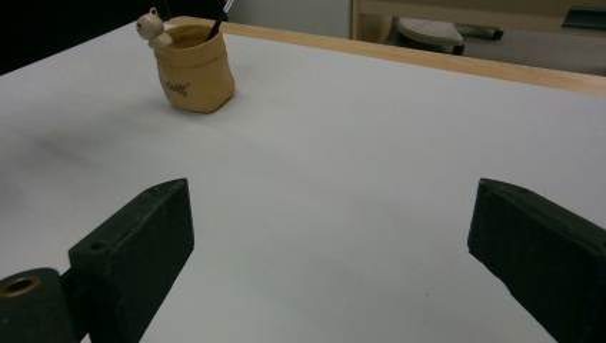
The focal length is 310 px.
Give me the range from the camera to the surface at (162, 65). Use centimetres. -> ~33.1 cm
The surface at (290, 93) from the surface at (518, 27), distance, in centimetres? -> ~126.0 cm
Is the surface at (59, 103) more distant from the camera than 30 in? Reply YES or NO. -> NO
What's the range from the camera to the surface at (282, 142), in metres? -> ~0.312 m
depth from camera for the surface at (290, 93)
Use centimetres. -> ~38.0 cm
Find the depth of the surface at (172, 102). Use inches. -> ~14.3 in
